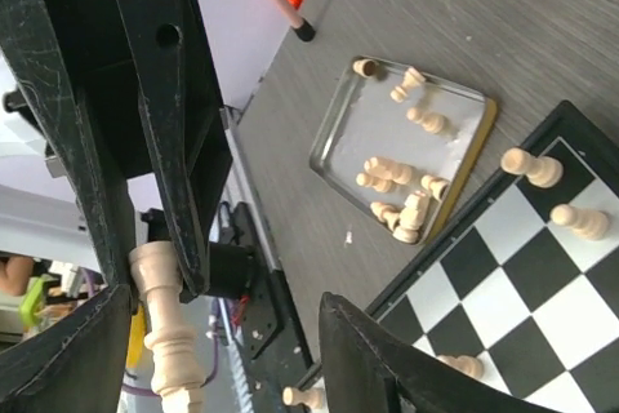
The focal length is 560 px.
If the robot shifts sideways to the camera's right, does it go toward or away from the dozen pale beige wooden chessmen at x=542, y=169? toward
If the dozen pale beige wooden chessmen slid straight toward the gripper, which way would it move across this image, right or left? left
